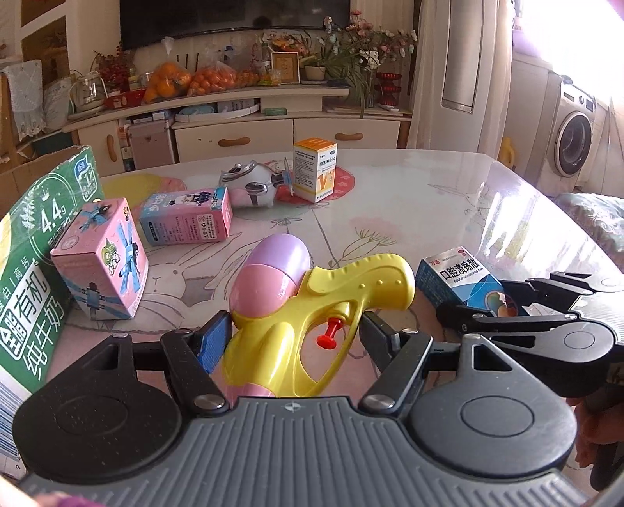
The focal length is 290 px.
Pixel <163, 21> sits 37.4 inches from the camera.
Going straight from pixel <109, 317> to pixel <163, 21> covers 58.7 inches.
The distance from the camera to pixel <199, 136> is 44.7 inches.
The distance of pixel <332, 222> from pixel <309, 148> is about 3.1 inches.
